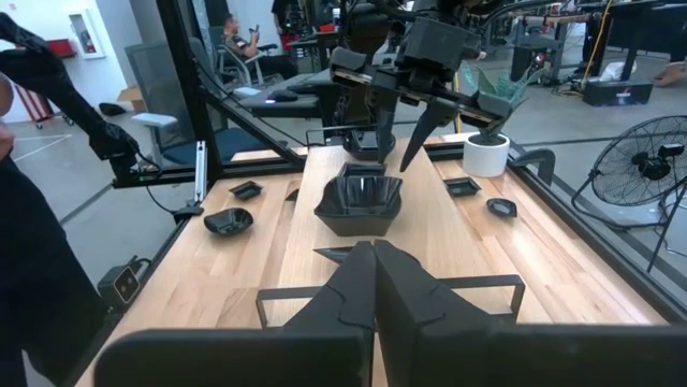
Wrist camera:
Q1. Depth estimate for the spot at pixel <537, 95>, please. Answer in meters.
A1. 4.177 meters.

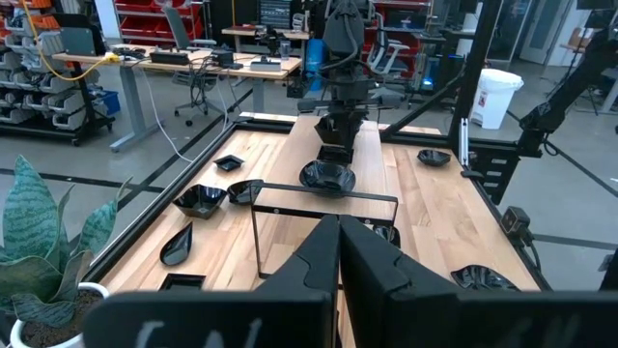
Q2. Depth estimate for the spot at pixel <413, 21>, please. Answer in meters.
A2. 3.706 meters.

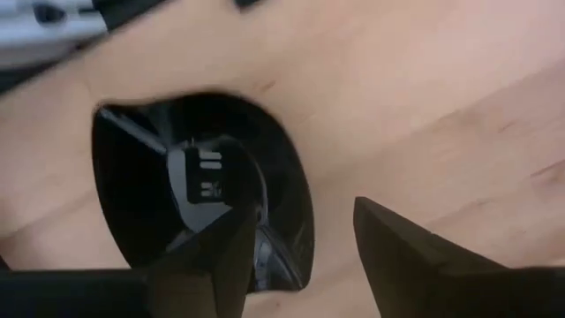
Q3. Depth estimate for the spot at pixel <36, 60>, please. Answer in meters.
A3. 0.122 meters.

